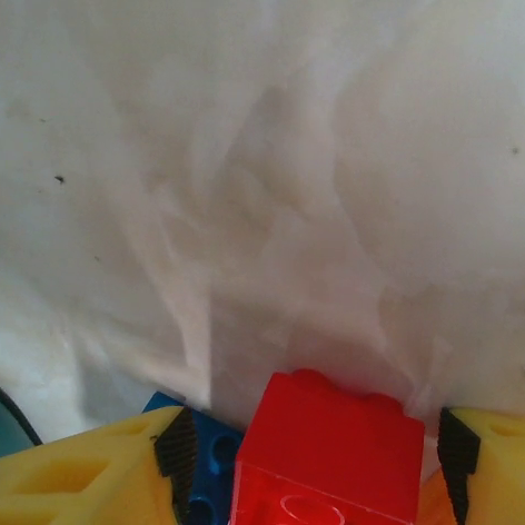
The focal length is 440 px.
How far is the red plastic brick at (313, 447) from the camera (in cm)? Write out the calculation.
Actual span ≈ 3.3 cm
Edges: (239, 447), (423, 447)
Apparent span = 423 - 239 = 184 px
Distance from the camera = focal length × actual span / apparent span = 440 × 3.3 / 184 = 7.9 cm
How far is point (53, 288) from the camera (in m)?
0.101
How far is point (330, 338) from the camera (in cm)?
8.5
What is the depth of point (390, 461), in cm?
7.6
